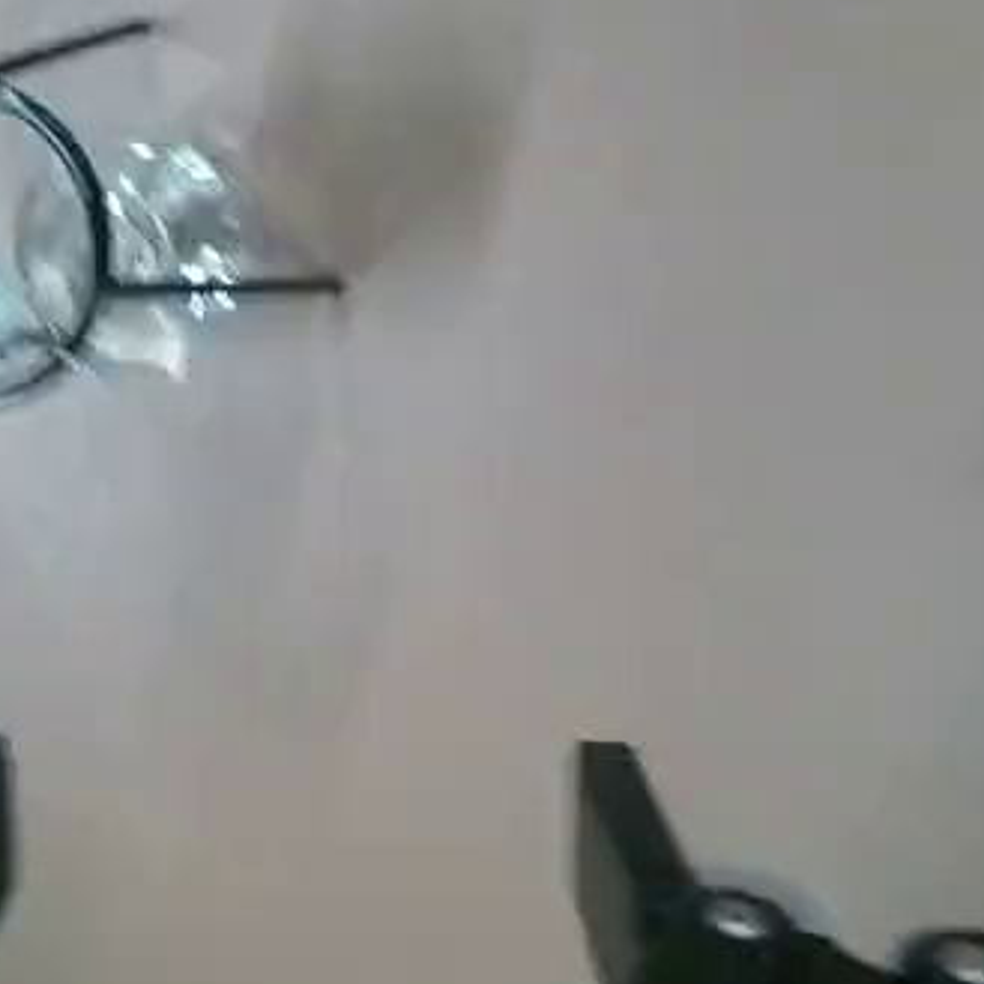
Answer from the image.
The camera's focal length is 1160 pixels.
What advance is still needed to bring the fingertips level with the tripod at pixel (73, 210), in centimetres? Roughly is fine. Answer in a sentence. For the fingertips to be even with the tripod at pixel (73, 210), the arm must advance 27 centimetres.
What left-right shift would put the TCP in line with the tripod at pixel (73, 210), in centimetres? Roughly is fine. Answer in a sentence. The lateral move that lines the hand up with the tripod at pixel (73, 210) is 10 centimetres to the left.
